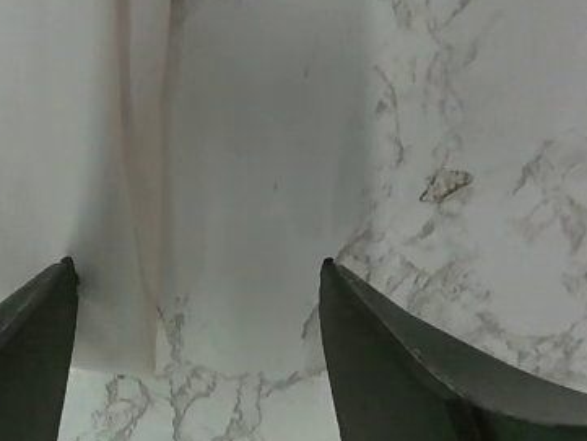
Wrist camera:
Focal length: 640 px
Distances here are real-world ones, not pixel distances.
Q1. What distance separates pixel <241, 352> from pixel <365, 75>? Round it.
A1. Roughly 0.08m

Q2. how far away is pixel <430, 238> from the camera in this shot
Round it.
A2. Roughly 0.17m

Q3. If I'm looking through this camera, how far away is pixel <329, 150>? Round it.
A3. Roughly 0.16m

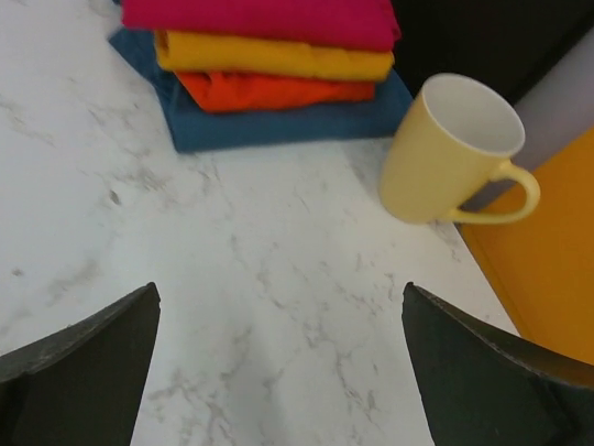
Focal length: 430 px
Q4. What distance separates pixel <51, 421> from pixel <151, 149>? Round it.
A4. Roughly 0.29m

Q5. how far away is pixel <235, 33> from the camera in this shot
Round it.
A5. Roughly 0.33m

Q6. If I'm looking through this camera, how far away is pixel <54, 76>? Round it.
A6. Roughly 0.36m

